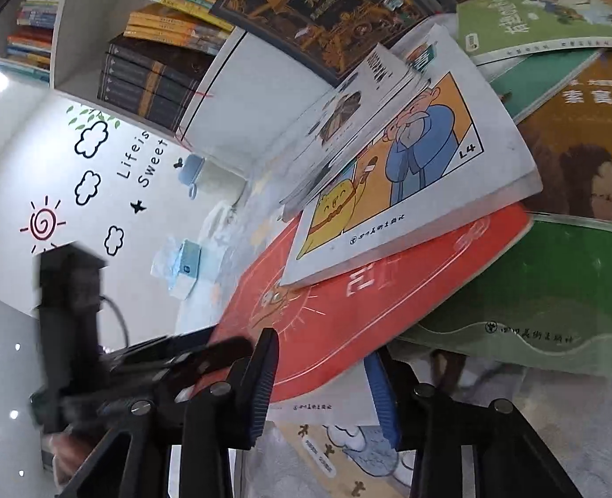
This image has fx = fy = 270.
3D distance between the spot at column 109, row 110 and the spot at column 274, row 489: 71.8 cm
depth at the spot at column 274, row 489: 15.0 cm
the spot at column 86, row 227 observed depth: 121.7 cm
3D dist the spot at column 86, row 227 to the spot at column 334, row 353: 172.1 cm
